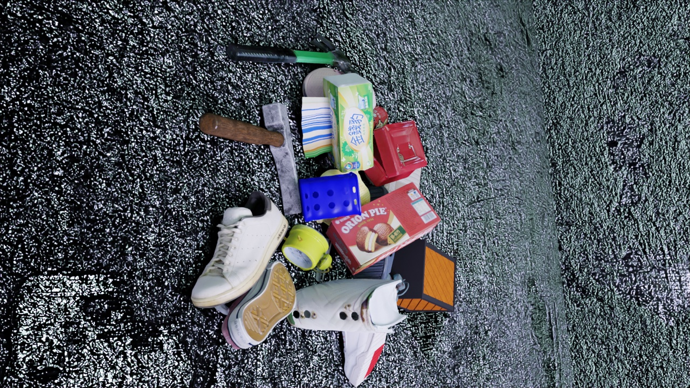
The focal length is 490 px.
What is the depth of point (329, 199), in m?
0.960
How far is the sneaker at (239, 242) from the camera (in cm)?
82.5
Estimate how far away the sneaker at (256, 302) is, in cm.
84.3
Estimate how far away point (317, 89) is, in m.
1.127
